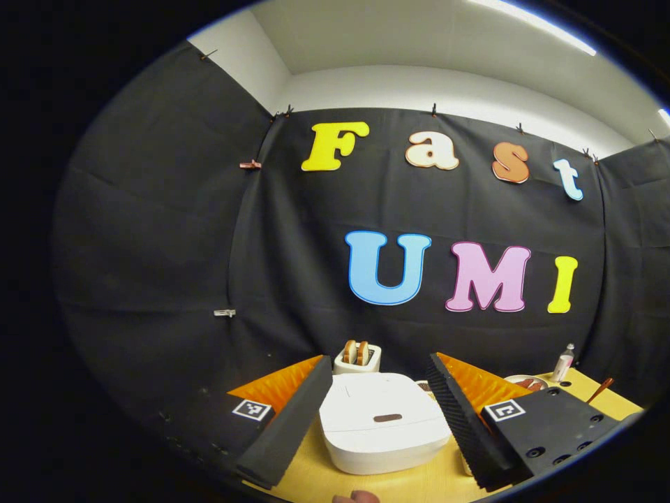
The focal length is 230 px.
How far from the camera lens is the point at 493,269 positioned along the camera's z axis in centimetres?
67.7

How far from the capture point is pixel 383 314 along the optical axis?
78.8 cm

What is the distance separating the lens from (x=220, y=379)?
0.724m

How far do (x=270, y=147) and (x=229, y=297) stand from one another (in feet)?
2.727

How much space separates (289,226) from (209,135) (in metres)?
0.591

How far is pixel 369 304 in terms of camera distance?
0.809 m

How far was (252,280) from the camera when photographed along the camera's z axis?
91.4 cm

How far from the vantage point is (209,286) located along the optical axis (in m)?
0.789

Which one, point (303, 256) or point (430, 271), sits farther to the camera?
point (303, 256)

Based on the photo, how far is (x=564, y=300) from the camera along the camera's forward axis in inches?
19.97

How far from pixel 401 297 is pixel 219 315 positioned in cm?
74.5

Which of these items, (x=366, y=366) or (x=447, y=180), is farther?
(x=447, y=180)

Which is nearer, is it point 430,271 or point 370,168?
point 430,271

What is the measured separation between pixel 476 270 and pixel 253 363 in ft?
3.436

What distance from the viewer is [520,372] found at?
52.3cm

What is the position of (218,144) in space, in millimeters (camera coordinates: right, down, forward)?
(-529, -514, 766)

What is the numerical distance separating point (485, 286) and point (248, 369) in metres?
1.090

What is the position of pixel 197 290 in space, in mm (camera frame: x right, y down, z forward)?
(-540, 159, 730)

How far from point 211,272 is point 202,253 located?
9.7cm

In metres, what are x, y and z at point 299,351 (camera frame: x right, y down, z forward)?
(-0.171, 0.477, 0.858)

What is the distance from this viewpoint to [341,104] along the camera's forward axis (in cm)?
97.3
